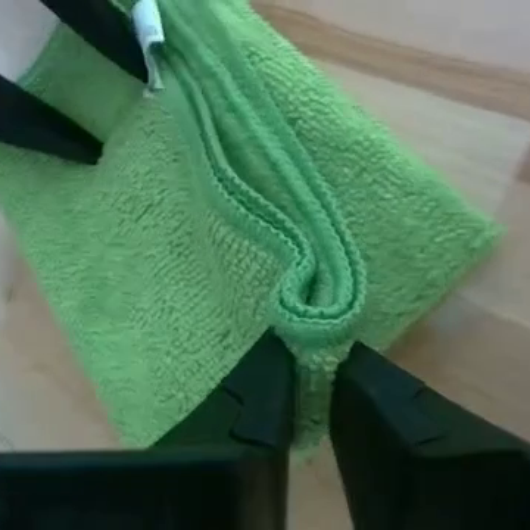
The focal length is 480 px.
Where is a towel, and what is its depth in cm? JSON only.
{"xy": [253, 218], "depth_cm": 11.5}
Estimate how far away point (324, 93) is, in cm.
12.3
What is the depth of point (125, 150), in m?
0.15
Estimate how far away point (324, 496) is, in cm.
12.5
